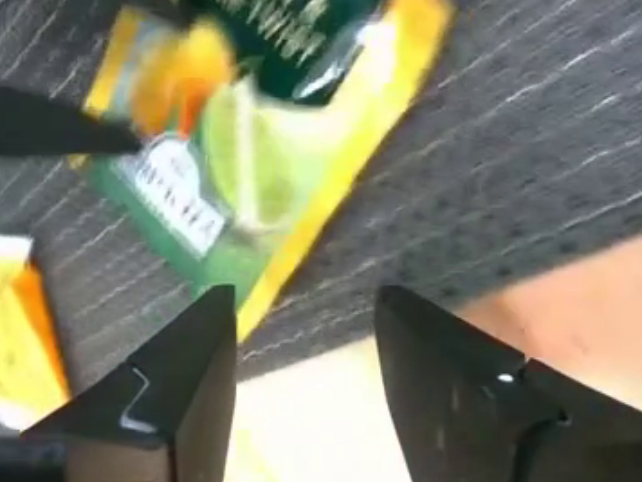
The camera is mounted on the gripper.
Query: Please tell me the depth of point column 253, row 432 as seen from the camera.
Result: 14.4 centimetres
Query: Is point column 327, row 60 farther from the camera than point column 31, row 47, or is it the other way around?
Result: point column 31, row 47
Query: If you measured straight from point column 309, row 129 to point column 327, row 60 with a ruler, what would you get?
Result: 1.3 centimetres
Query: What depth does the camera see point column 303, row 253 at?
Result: 11.6 centimetres
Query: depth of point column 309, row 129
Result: 10.8 centimetres
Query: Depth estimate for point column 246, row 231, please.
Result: 12.1 centimetres
